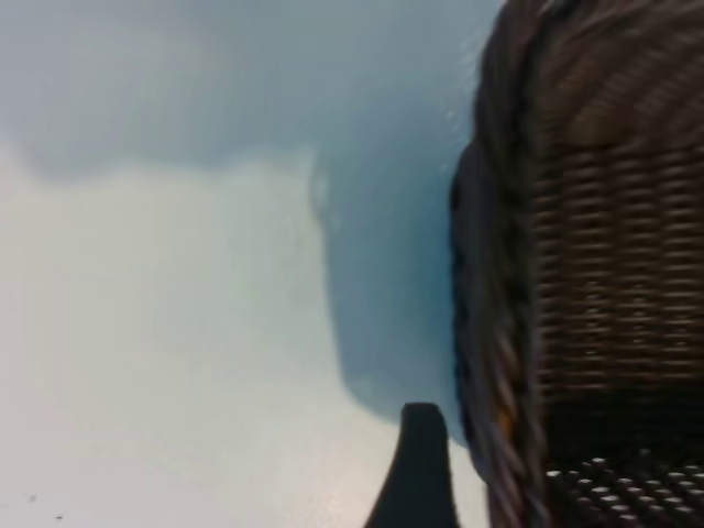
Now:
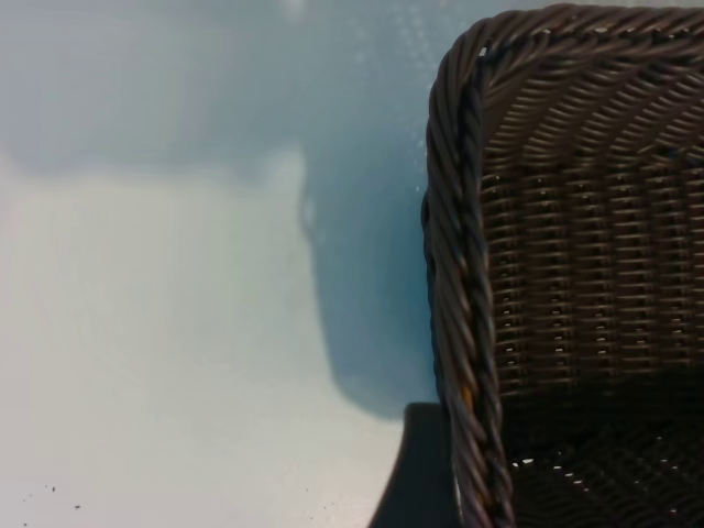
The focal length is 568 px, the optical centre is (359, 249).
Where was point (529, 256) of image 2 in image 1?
[566, 247]
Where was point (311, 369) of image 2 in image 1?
[316, 368]
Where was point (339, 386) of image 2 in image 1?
[346, 388]
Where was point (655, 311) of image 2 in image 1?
[696, 311]
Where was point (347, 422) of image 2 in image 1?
[353, 428]
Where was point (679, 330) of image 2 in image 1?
out of view
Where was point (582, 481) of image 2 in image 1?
[612, 499]
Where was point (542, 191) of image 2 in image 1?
[586, 173]
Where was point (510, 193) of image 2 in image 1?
[550, 174]
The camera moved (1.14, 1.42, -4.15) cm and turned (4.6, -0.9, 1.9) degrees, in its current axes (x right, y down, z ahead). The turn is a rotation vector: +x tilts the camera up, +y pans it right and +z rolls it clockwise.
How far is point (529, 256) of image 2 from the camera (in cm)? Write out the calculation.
In image 1: (566, 247)
Lens distortion: small
Without the rotation = (566, 247) rotated by (-4.6, 0.9, -1.9) degrees = (577, 286)
Parallax in x = 577 - 529 = 48 px
Pixels from centre = 577 - 359 = 218 px
Depth = (focal length * move right - pixels from centre * move ahead) / parallax = (568 * 1.14 - 218 * (-4.15)) / 48 = (647.52 - (-904.7)) / 48 = 1552.22 / 48 = 32.3 cm
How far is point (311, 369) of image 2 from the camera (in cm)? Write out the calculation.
In image 1: (316, 368)
Lens distortion: small
Without the rotation = (316, 368) rotated by (-4.6, 0.9, -1.9) degrees = (329, 418)
Parallax in y = 418 - 369 = 49 px
Pixels from centre = 418 - 249 = 169 px
Depth = (focal length * move down - pixels from centre * move ahead) / parallax = (568 * 1.42 - 169 * (-4.15)) / 49 = (806.56 - (-701.35)) / 49 = 1507.91 / 49 = 30.8 cm
